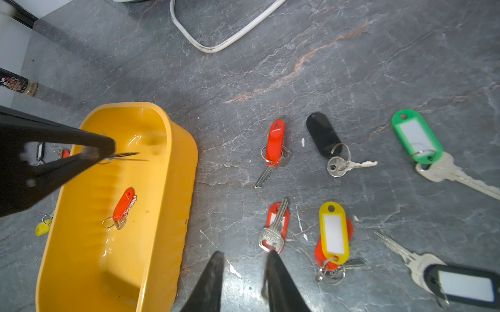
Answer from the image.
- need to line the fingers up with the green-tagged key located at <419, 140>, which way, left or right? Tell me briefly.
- The green-tagged key located at <419, 140>? right.
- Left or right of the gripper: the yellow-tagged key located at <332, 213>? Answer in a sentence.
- I'd say right.
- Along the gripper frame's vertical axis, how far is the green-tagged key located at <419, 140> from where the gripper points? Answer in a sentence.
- Offset is 3.2 cm up.
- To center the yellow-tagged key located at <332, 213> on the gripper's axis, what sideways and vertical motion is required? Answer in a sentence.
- Move 8.0 cm right and 3.1 cm down.
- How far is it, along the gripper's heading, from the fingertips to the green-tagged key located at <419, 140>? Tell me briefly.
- 7.8 cm.
